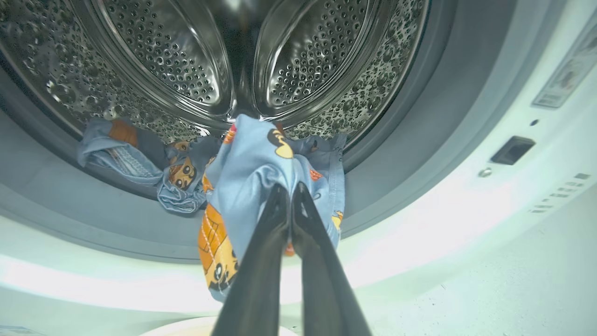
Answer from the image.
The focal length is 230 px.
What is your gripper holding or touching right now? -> A blue patterned cloth
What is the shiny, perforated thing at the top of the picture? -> A metal washing machine drum
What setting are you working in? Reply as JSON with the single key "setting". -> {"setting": "the opening of a front-loading washing machine"}
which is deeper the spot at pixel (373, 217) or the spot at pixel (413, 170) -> Looks like the spot at pixel (373, 217).
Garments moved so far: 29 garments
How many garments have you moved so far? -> I have moved 29 garments so far.
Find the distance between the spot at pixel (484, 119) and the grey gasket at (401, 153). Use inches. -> I'd say 2.2 inches.
